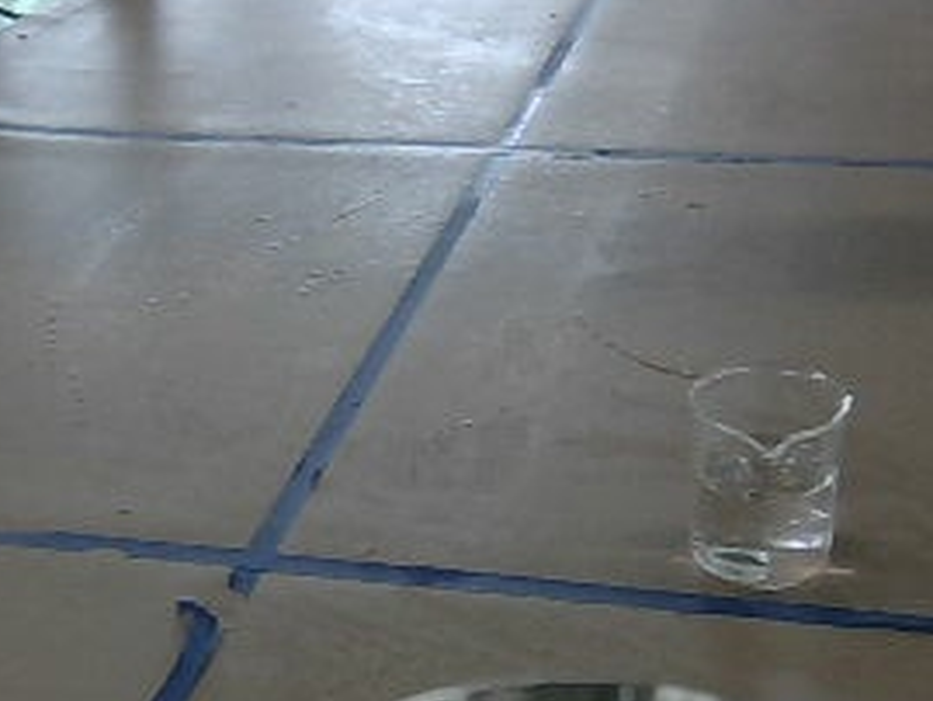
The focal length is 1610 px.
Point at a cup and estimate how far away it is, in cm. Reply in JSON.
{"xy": [778, 546], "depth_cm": 51.6}
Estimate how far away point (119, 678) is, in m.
0.496
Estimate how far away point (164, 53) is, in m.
1.053
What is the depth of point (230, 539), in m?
0.559
